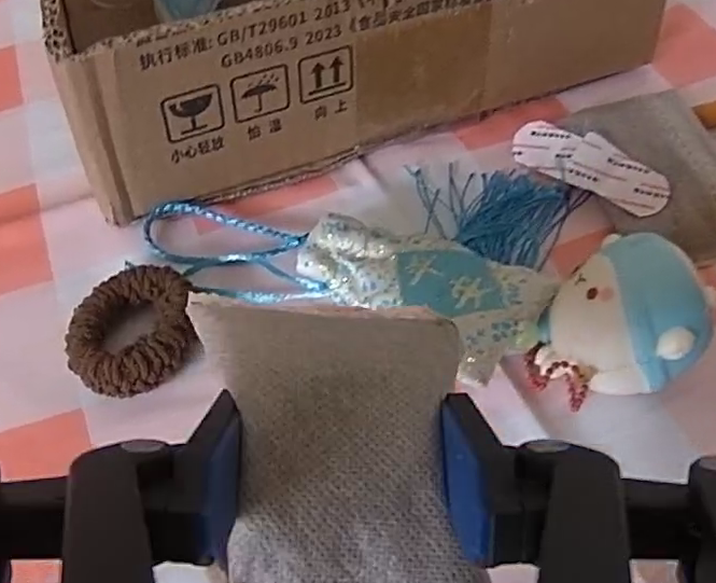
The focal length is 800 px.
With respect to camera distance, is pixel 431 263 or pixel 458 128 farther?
pixel 458 128

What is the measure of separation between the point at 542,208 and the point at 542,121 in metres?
0.042

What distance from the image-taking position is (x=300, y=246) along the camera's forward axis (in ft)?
0.936

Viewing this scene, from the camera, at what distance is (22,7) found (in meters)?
0.397

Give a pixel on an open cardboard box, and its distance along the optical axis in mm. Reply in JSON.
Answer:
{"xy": [358, 56], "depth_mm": 274}

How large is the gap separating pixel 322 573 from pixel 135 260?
181mm

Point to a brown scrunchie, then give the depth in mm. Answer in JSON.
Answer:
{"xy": [128, 331], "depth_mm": 257}

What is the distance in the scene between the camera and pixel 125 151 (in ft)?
0.855

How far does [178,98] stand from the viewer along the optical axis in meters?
0.254

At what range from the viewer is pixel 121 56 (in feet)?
0.764

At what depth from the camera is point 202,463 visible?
0.359ft

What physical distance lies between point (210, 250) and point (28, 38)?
0.189 meters

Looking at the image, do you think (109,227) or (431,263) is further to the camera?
(109,227)

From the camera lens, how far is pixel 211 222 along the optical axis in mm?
294

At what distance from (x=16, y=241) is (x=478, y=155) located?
18.5 cm

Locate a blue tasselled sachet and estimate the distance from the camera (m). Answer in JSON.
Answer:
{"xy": [422, 282], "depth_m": 0.237}

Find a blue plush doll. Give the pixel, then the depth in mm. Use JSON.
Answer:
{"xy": [627, 320], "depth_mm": 215}

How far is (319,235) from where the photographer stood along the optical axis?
0.256m

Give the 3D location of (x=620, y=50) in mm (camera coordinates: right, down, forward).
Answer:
(117, -105, 331)

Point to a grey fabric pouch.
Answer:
(347, 444)

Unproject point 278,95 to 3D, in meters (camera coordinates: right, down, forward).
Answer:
(-0.028, -0.068, 0.272)
